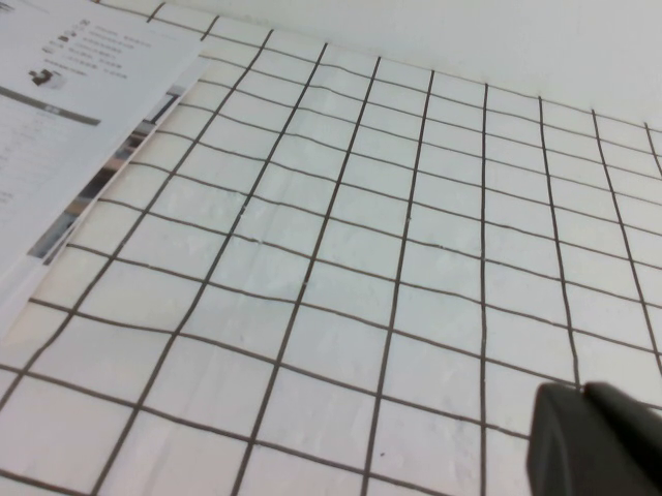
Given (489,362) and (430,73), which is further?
(430,73)

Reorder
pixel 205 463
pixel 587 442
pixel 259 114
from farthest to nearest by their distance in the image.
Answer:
1. pixel 259 114
2. pixel 205 463
3. pixel 587 442

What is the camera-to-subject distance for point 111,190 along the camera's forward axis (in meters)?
0.357

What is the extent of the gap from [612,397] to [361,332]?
0.688ft

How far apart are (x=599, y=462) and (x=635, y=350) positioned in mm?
288

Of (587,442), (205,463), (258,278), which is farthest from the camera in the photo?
(258,278)

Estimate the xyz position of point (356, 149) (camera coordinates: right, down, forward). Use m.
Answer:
(0.019, -0.079, 0.441)

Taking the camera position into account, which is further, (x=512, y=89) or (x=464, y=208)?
(x=512, y=89)

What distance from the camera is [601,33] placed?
20.22 inches

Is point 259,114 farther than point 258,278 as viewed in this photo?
Yes

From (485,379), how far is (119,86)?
30.5 cm

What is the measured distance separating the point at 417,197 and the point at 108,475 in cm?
25.5

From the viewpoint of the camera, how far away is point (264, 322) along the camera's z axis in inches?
12.06

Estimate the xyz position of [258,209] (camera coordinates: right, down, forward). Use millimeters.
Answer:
(-42, -31, 371)

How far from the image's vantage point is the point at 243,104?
0.456 metres

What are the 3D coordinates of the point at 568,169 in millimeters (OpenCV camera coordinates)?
(180, -69, 476)

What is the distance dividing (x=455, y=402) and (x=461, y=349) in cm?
3.4

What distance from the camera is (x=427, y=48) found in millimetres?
546

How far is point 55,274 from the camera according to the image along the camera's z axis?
0.306 metres

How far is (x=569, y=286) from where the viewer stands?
1.225ft

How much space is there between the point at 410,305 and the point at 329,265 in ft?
0.163

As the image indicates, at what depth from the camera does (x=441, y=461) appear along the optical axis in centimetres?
26.9

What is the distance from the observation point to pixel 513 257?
0.384 metres
